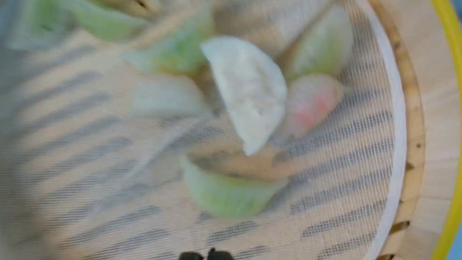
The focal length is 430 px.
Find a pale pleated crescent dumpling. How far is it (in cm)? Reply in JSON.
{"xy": [248, 77], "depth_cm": 21.8}
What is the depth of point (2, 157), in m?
0.252
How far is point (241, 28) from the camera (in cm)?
22.4
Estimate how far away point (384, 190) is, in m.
0.225
